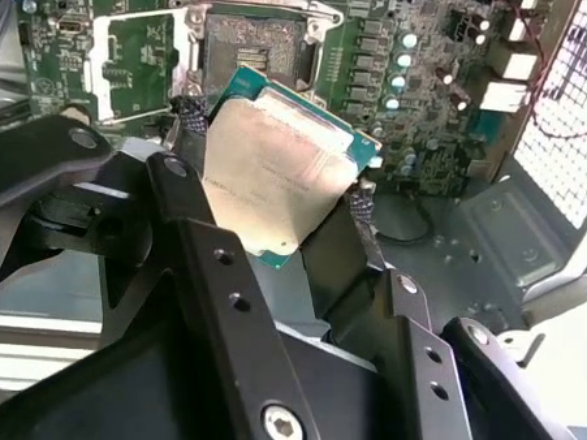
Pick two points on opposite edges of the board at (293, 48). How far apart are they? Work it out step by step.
Physical span ≈ 28.5 cm
Edges: (24, 48), (488, 48)
Span in pixels = 488 - 24 = 464 px
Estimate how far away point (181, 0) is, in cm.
29.9
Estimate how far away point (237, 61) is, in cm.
31.9
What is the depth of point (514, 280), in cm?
26.2
